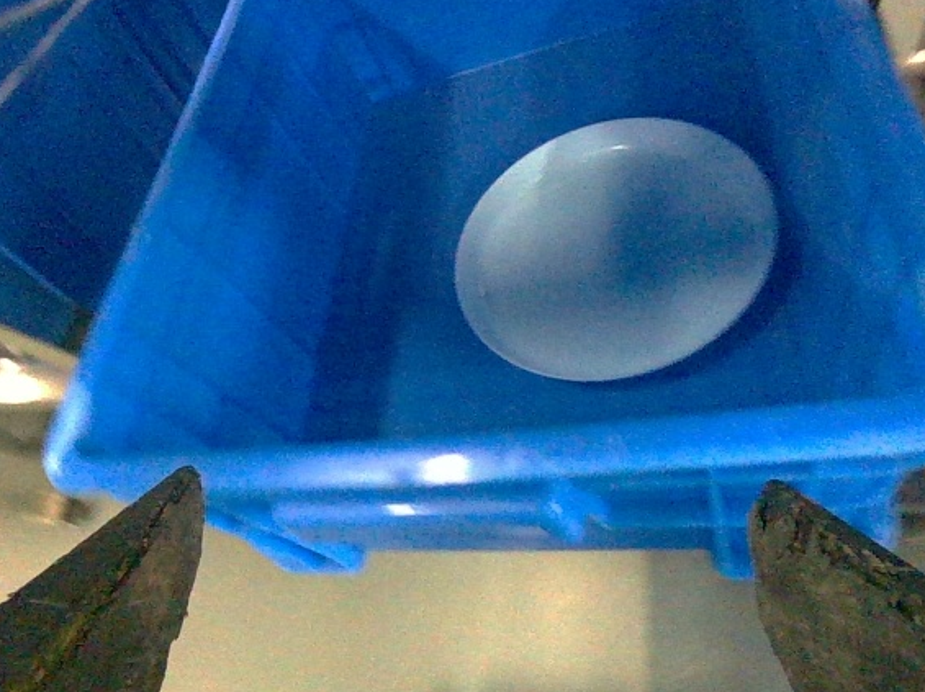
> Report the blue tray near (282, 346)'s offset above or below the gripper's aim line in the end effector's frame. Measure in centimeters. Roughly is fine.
down 15 centimetres
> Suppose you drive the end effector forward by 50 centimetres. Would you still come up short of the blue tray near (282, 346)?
no
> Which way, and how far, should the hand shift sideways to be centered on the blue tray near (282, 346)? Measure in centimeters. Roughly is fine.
left 10 centimetres
